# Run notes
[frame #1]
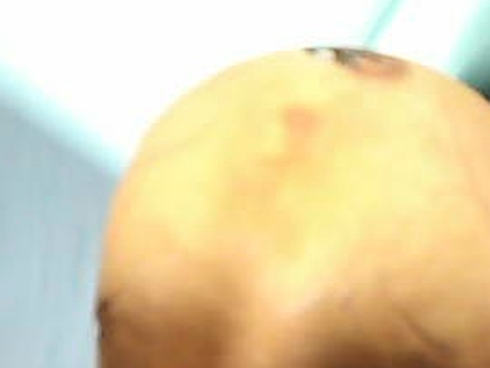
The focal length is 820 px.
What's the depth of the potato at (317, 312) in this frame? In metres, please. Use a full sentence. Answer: The photo places the potato at (317, 312) at a depth of 0.071 m.
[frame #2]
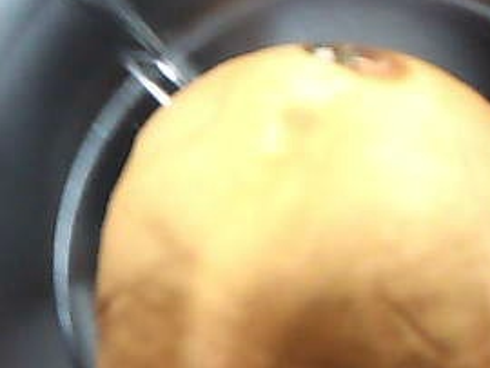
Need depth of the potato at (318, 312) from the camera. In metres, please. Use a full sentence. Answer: The camera's distance to the potato at (318, 312) comes out to 0.074 m.
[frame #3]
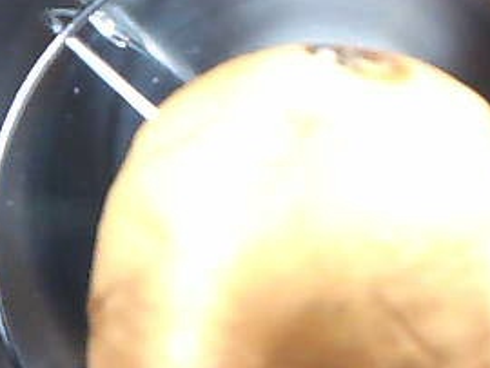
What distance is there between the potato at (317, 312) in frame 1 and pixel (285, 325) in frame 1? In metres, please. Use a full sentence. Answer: Between the potato at (317, 312) in frame 1 and pixel (285, 325) in frame 1, the distance is 0.003 m.
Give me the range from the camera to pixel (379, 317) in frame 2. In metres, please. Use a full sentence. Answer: Measured from the camera, pixel (379, 317) in frame 2 is 0.073 m away.
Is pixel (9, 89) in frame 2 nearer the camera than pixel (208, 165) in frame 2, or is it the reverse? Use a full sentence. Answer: The nearer to the camera, of pixel (9, 89) in frame 2 and pixel (208, 165) in frame 2, is pixel (208, 165) in frame 2.
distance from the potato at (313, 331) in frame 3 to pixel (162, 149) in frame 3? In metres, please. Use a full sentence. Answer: The distance of the potato at (313, 331) in frame 3 from pixel (162, 149) in frame 3 is about 0.023 m.
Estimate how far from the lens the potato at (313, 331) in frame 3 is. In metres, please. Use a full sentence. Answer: The potato at (313, 331) in frame 3 appears at a camera distance of 0.073 m.
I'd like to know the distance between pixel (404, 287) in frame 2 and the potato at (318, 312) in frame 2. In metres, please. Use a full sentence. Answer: The 3D distance between pixel (404, 287) in frame 2 and the potato at (318, 312) in frame 2 comes to 0.008 m.
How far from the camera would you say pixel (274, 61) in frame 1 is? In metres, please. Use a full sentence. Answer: From the look of it, pixel (274, 61) in frame 1 is 0.084 m from the camera.
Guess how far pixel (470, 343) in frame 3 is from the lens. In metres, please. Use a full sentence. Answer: Pixel (470, 343) in frame 3 is at a depth of 0.075 m.
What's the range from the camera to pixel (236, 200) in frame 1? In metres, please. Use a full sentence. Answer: Seen from the camera, pixel (236, 200) in frame 1 lies at a depth of 0.075 m.
